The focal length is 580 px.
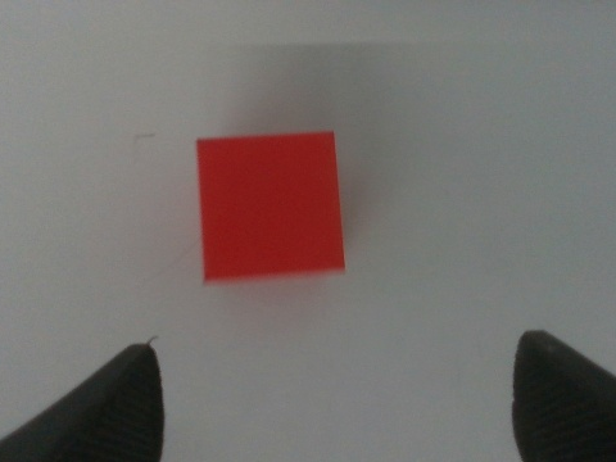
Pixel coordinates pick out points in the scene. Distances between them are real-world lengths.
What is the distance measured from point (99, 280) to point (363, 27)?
0.552 feet

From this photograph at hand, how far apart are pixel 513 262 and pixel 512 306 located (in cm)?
2.0

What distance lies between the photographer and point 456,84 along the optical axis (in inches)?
10.92

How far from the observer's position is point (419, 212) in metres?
0.270

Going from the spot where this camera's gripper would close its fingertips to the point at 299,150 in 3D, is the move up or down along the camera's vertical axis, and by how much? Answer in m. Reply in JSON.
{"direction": "up", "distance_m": 0.060}

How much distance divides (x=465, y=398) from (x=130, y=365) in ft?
0.641

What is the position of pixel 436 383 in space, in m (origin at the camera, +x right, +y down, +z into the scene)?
(0.058, 0.069, 0.262)

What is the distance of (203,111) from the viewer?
26.3cm

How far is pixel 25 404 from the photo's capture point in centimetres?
24.7

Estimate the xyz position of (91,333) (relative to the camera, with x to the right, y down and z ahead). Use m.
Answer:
(-0.093, 0.044, 0.252)

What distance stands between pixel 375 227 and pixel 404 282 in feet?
0.094

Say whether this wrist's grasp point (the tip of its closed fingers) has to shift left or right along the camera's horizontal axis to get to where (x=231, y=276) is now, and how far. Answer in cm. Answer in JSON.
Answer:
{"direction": "left", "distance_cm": 3.3}

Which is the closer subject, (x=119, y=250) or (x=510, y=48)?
(x=119, y=250)

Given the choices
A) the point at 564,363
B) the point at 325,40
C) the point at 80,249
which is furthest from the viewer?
the point at 325,40

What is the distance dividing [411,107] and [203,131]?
0.321 feet

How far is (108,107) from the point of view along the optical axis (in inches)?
10.22

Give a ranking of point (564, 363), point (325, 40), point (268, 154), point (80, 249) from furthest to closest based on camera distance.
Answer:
point (325, 40), point (80, 249), point (268, 154), point (564, 363)

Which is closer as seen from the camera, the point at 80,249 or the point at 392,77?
the point at 80,249

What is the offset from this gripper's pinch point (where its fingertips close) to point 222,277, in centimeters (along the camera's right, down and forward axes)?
(-3.6, -1.5, 8.2)

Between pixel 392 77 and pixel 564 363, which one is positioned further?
pixel 392 77

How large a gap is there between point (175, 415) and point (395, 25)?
8.10 inches

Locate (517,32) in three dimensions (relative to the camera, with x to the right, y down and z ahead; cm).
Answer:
(10.2, -9.7, 28.3)

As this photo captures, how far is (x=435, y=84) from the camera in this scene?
0.277 metres

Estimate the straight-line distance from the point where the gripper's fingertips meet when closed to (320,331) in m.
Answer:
0.141

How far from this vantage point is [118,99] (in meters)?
0.260

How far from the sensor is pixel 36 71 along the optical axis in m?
0.258

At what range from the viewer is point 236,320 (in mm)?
257
